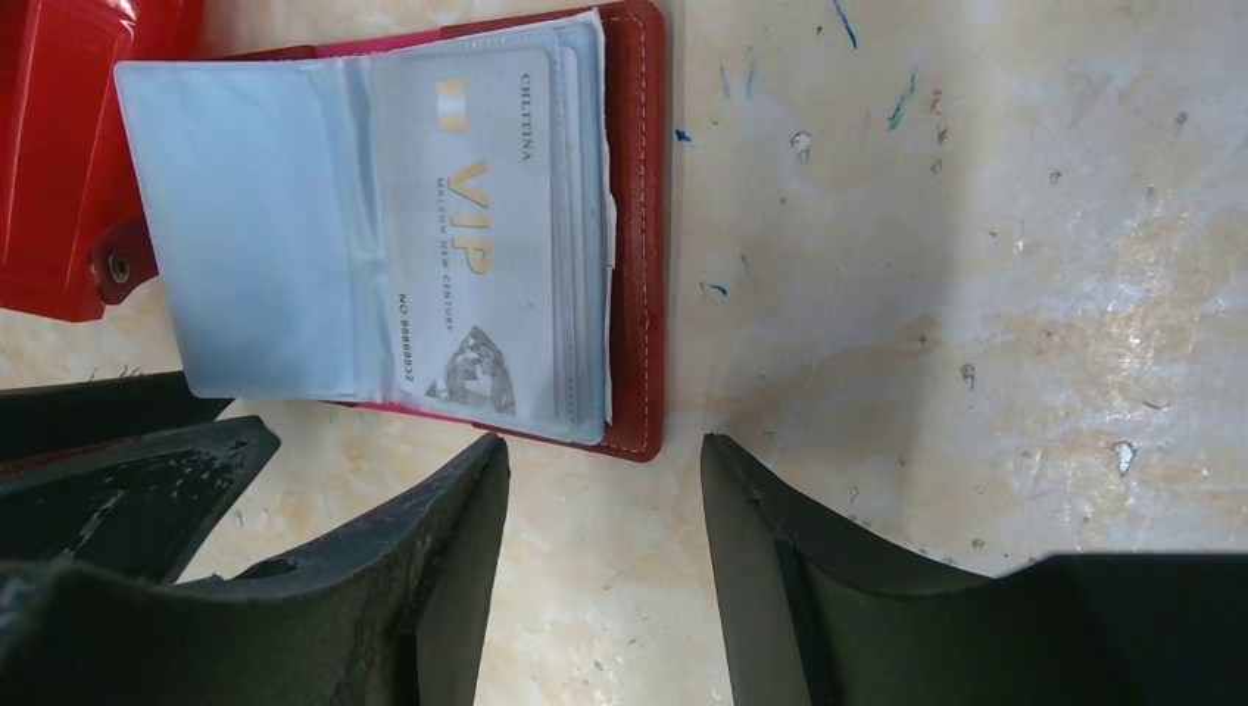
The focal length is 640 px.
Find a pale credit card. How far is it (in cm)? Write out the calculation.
Position in the image: (461, 103)
Opposite edges: (460, 54), (475, 415)
Apparent size = sqrt((475 - 460)**2 + (415 - 54)**2) = 361 px
Real size ~ 8.8 cm
Depth = focal length * real size / apparent size = 640 * 8.8 / 361 = 15.6 cm
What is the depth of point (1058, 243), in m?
0.114
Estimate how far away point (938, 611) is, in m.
0.044
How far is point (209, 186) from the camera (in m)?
0.173
